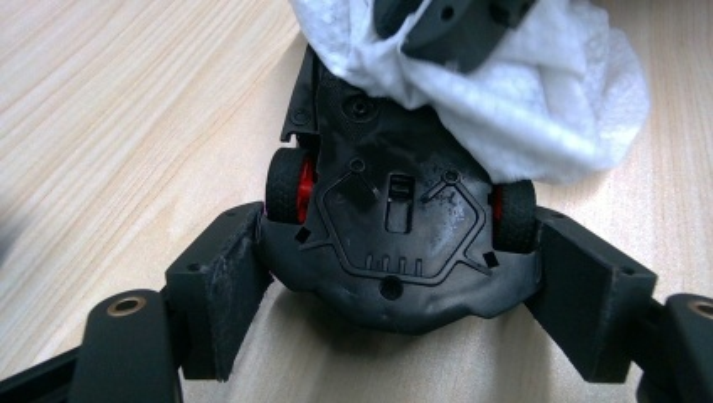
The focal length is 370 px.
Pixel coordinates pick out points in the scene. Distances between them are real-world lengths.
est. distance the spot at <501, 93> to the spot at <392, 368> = 0.07 m
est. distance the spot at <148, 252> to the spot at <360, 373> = 0.08 m
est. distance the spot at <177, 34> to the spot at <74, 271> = 0.13 m
